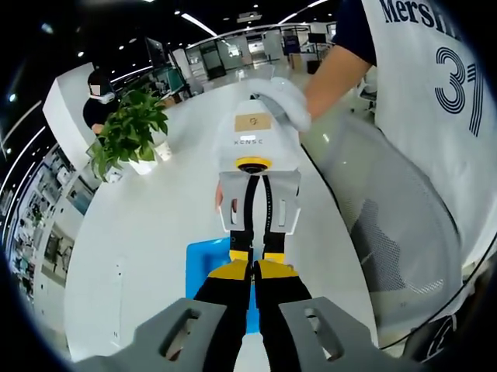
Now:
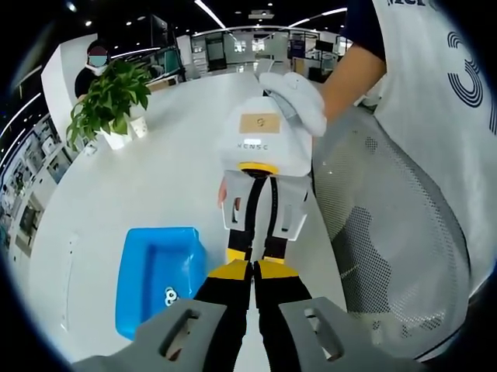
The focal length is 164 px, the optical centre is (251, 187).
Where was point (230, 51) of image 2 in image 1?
[226, 57]
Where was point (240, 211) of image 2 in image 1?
moved
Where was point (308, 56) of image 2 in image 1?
[304, 50]
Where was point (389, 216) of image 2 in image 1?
[392, 207]
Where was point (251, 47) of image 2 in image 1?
[246, 50]
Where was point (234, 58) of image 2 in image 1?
[231, 63]
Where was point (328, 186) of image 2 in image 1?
[342, 187]
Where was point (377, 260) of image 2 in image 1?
[386, 243]
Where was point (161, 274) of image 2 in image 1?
hidden
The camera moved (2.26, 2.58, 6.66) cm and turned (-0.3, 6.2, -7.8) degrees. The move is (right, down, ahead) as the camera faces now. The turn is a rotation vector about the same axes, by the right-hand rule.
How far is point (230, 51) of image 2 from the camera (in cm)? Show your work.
Match in image 1: (226, 57)
Lens distortion: too large to triangulate
Depth by eye ≈ 406.5 cm
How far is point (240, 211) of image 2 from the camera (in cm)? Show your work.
Match in image 1: it moved, so can't triangulate
Depth by eye ≈ 16.4 cm
